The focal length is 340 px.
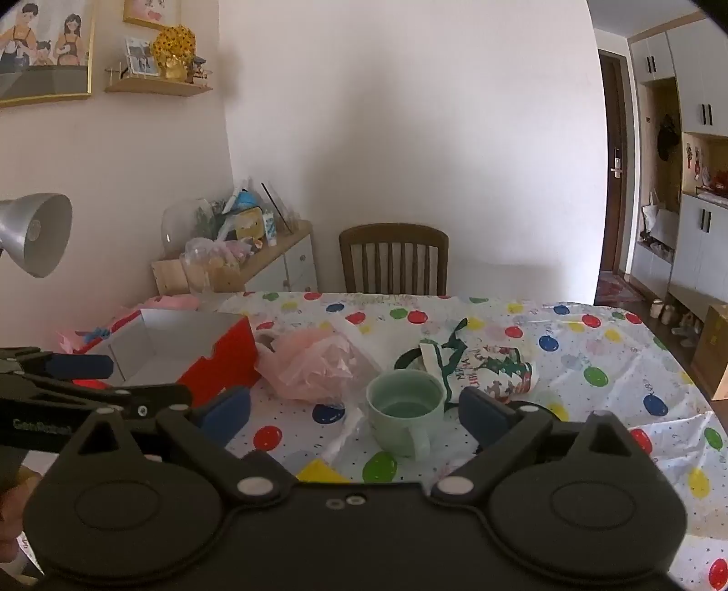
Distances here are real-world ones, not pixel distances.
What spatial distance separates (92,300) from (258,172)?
2.909 ft

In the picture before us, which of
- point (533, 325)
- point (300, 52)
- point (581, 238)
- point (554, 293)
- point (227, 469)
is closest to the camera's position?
point (227, 469)

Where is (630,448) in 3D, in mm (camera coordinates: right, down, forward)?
(73, 37, 63)

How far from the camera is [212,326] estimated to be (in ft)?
1.698

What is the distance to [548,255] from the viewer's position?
1.235 metres

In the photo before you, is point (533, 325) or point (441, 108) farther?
point (441, 108)

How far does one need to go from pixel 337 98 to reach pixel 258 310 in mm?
921

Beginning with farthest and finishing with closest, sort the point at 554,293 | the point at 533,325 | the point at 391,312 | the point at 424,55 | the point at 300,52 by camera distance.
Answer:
1. the point at 554,293
2. the point at 300,52
3. the point at 424,55
4. the point at 391,312
5. the point at 533,325

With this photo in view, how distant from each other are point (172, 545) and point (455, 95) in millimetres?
1365

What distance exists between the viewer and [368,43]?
3.297 ft

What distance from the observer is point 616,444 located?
69 mm

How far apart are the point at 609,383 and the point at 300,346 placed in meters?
0.459

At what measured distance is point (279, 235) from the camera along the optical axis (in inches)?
50.68

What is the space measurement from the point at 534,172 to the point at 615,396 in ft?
3.369

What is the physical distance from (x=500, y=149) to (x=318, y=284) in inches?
37.61

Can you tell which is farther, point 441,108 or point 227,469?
point 441,108

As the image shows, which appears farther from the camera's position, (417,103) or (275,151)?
(275,151)

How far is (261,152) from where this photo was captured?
1.283 meters

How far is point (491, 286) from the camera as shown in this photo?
1.349 metres

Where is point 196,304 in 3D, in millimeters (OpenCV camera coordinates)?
(-393, -12, 758)

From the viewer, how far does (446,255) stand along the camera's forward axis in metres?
1.205

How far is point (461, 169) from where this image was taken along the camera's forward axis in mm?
1173

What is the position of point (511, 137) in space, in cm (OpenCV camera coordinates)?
(57.7, -64.8, 106.8)
